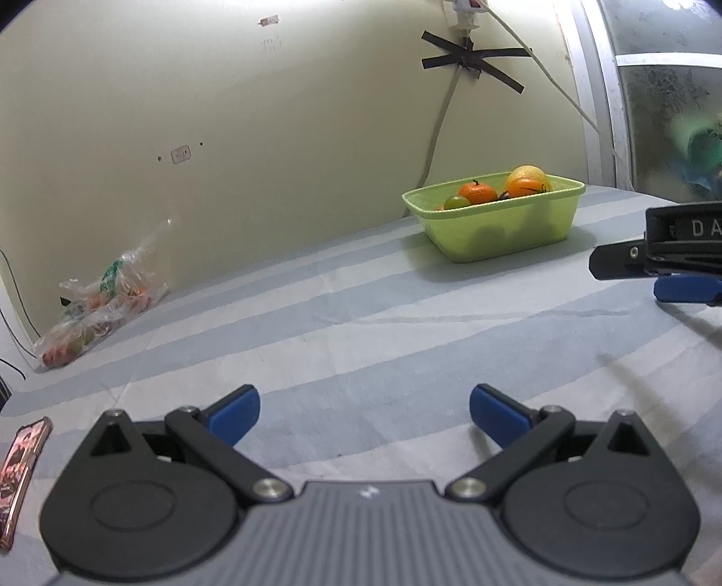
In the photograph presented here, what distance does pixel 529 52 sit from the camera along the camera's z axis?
1.097 ft

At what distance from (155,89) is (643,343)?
66.4 cm

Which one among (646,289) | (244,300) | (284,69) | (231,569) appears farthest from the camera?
(284,69)

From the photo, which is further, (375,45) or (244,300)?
(375,45)

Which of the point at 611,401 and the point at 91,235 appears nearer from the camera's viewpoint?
the point at 611,401

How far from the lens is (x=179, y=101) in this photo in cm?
38.9

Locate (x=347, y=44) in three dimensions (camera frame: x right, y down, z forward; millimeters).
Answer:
(-35, -412, 401)

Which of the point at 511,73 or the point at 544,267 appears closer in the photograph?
the point at 544,267

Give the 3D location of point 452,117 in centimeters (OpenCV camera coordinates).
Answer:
(13.7, -32.0, 47.9)

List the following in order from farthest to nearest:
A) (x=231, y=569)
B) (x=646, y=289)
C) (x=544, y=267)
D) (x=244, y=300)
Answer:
1. (x=244, y=300)
2. (x=544, y=267)
3. (x=646, y=289)
4. (x=231, y=569)

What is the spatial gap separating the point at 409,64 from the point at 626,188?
0.482 meters

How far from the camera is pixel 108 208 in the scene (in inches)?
16.99

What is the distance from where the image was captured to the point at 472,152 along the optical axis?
51.1 centimetres

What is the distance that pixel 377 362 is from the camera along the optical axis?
0.669 ft

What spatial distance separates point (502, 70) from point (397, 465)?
623 mm

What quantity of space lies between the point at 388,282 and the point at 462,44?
45.8 cm

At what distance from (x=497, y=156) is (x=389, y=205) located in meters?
0.218

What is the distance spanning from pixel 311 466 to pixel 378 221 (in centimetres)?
45.1

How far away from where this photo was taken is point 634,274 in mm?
118

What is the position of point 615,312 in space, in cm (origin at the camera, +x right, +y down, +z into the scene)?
(16.1, 0.1, 17.8)

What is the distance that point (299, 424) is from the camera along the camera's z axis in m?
0.173

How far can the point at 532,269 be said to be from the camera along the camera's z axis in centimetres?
25.3

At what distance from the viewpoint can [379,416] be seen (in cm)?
16.5
